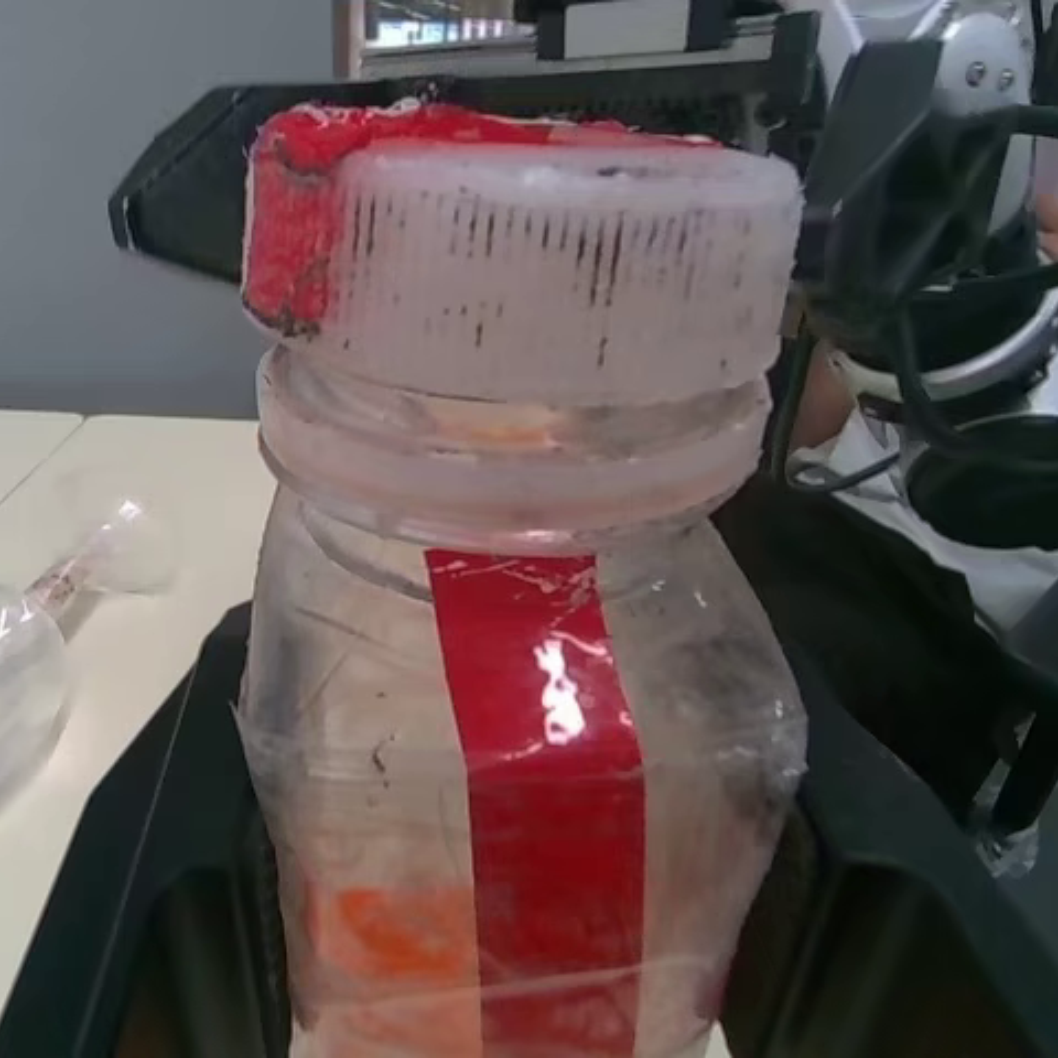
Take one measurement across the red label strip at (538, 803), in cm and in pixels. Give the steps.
Physical size ≈ 1.2 cm
Edge pixels: (470, 811), (643, 791)
Size in the image = √((643 - 470)² + (811 - 791)²) = 174 px
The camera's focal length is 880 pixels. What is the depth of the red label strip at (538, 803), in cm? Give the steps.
Distance from the camera = focal length · physical size / size in the image = 880 · 1.2 / 174 = 6.1 cm
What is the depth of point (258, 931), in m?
0.062
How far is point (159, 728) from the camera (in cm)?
7.0
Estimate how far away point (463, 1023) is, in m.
0.066
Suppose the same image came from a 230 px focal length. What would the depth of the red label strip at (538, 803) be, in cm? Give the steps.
Distance from the camera = focal length · physical size / size in the image = 230 · 1.2 / 174 = 1.6 cm
